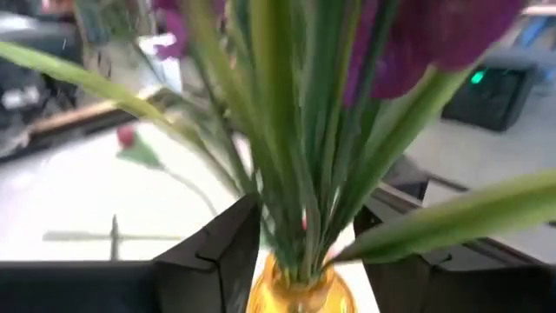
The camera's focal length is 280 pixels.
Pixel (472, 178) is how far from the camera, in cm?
Depth: 178.5 centimetres.
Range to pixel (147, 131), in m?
Roughly 0.554 metres from the viewpoint.
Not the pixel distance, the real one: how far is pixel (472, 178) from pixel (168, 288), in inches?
About 84.4 inches apart.
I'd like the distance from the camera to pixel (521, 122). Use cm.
239.4 centimetres, roughly.
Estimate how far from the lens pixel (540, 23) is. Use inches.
Maybe 85.8 inches.
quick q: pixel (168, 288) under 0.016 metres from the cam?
no
